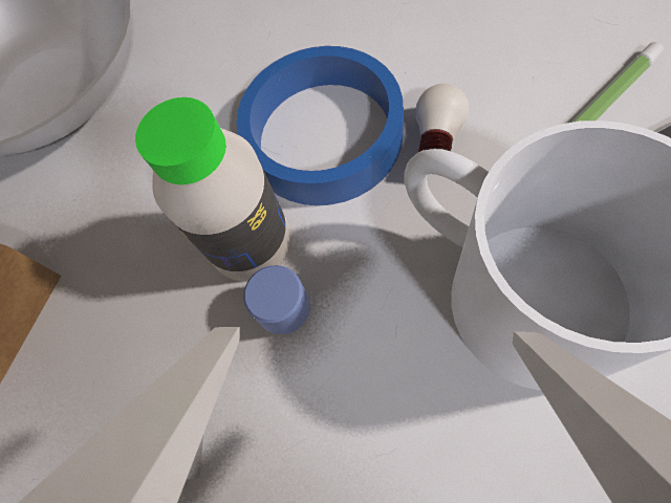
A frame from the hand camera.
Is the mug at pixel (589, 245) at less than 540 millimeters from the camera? yes
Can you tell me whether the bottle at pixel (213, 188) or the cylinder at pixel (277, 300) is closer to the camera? bottle
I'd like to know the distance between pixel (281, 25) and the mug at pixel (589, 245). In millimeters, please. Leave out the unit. 233
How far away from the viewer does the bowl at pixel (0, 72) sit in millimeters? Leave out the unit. 337
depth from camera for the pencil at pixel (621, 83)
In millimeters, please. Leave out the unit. 271
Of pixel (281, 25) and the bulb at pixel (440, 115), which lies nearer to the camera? bulb at pixel (440, 115)
